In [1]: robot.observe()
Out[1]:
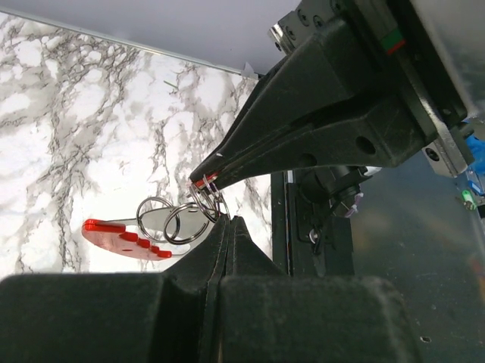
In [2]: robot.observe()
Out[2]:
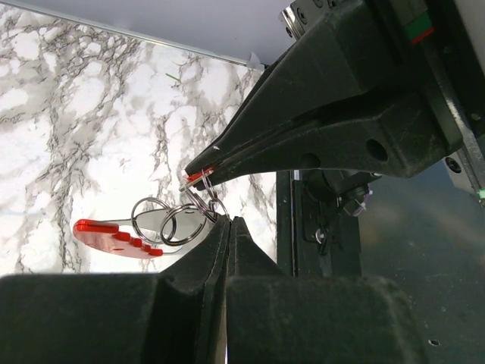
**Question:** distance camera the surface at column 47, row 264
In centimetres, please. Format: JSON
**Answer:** {"result_cm": 38.1}

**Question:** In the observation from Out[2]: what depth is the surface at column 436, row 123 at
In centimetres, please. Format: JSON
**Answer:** {"result_cm": 7.7}

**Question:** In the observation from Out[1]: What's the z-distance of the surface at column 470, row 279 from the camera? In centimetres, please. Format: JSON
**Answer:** {"result_cm": 62.0}

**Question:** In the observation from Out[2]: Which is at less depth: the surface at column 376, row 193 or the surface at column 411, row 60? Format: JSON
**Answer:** {"result": "surface at column 411, row 60"}

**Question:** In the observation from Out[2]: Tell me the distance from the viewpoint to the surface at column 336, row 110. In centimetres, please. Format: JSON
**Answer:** {"result_cm": 9.6}

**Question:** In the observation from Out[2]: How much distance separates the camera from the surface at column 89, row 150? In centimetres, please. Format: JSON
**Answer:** {"result_cm": 44.8}

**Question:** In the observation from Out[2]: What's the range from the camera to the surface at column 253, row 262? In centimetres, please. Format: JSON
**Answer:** {"result_cm": 8.7}

